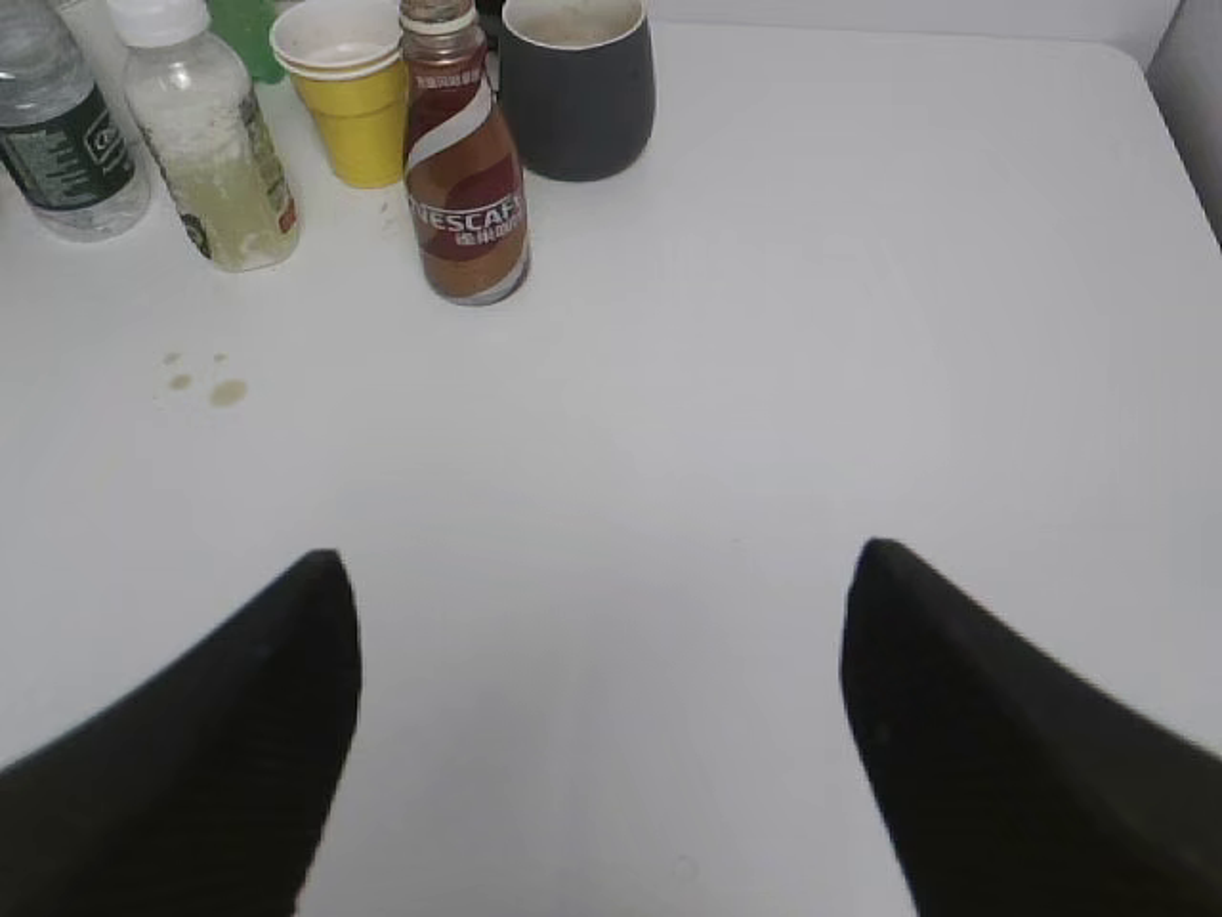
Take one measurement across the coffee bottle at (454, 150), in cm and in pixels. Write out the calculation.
Actual size ~ 4.8 cm
Edge pixels: (406, 159), (511, 140)
Apparent size = sqrt((511 - 406)**2 + (159 - 140)**2) = 107 px
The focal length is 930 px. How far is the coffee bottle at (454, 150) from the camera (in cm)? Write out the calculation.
Depth = focal length * actual size / apparent size = 930 * 4.8 / 107 = 41.7 cm
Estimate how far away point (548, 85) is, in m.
0.489
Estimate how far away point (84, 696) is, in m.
0.356
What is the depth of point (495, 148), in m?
0.418
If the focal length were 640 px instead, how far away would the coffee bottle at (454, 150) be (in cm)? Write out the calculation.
Depth = focal length * actual size / apparent size = 640 * 4.8 / 107 = 28.7 cm
